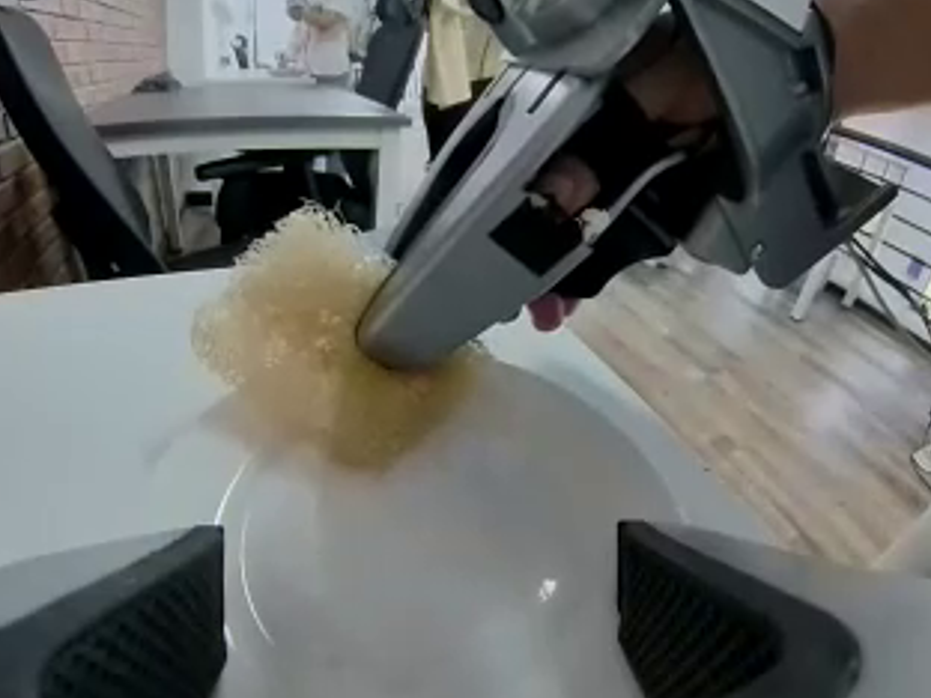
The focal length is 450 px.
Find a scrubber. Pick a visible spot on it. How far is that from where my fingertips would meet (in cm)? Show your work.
Where the fingertips would meet: pixel (462, 523), depth ≈ 11.0 cm
Scrubber: pixel (311, 344), depth ≈ 14.7 cm
Ahead = object depth - fingertip depth = 14.7 - 11.0 = 3.7 cm
Right of the fingertips ≈ -4.8 cm
Down from the fingertips ≈ -4.4 cm
Straight-line distance = sqrt(ahead^2 + right^2 + down^2) = sqrt(3.7^2 + (-4.8)^2 + (-4.4)^2) = 7.5 cm
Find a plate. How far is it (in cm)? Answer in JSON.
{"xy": [413, 657], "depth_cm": 9.0}
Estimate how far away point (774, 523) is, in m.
0.952
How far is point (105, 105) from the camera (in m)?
1.013
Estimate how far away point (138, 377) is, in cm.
16.7
